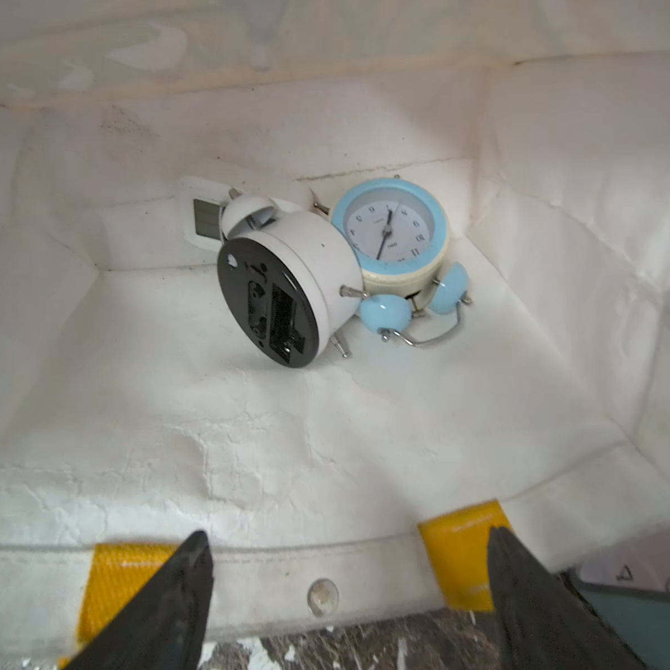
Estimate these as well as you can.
Input: Which side of the blue twin-bell alarm clock seen at (388, 233) would I tap, left or right as seen in the image, to move it farther from the small white digital clock seen at (201, 219)?
(1) right
(2) left
Output: (2) left
Input: If the picture were rotated 90 degrees to the right, would the small white digital clock seen at (201, 219) sit above or below the blue twin-bell alarm clock seen at (388, 233)?
(1) above
(2) below
Output: (1) above
